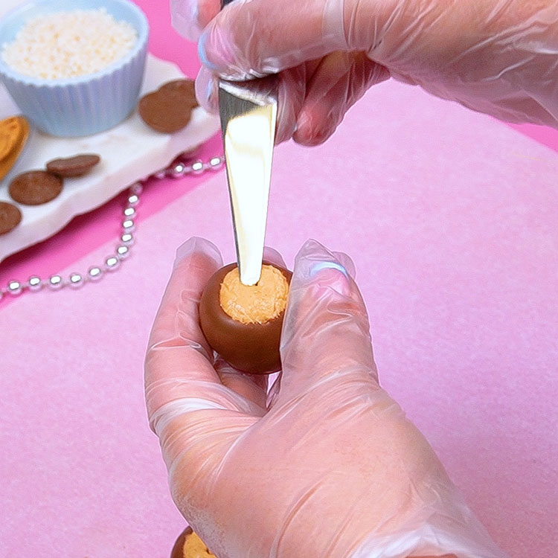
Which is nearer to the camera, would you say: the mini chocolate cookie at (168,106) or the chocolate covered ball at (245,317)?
The chocolate covered ball.
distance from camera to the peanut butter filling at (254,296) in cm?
Roughly 32.0 centimeters.
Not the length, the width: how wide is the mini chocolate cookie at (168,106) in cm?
Roughly 2.2 centimeters.
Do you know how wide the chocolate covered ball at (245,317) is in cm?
Roughly 2.9 centimeters.
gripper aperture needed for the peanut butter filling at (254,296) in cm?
Roughly 1.8 centimeters.
